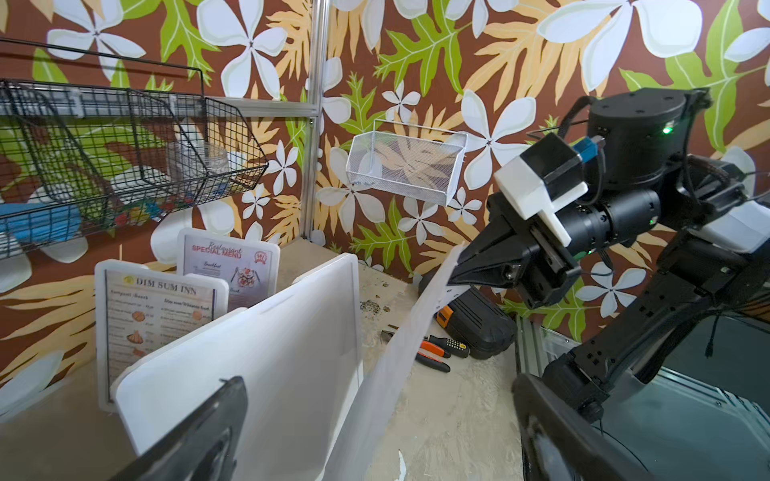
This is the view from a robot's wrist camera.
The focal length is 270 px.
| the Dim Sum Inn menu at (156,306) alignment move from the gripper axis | Left 30.9cm, then down 15.6cm. |
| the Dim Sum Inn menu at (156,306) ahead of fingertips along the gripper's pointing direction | 22.6cm. |
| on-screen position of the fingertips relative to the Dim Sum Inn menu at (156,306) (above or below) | Below. |
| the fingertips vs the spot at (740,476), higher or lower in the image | Higher. |
